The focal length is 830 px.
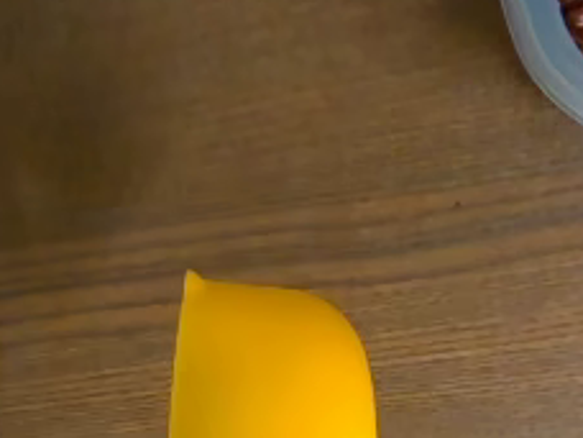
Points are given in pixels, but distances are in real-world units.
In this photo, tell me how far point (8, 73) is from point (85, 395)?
0.418 feet

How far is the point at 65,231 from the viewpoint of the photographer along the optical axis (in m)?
0.303

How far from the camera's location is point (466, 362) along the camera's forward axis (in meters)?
0.278

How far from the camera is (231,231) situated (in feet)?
0.966

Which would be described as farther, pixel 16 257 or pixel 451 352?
pixel 16 257

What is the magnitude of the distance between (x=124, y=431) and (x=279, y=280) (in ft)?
0.257

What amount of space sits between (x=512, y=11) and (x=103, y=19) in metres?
0.155

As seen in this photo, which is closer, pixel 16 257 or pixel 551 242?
pixel 551 242

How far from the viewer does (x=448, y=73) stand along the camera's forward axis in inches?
11.50

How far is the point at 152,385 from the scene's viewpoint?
29.1 cm

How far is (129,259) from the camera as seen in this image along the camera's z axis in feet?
0.978

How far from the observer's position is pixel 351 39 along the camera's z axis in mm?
298

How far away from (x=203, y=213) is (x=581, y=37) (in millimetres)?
131

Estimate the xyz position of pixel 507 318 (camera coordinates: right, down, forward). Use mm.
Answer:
(69, 33, 278)

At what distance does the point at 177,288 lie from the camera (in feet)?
0.965

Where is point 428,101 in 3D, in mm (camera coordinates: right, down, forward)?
(44, -39, 292)

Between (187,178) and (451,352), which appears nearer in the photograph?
(451,352)

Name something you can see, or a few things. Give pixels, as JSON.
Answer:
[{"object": "clear container", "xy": [571, 83]}]
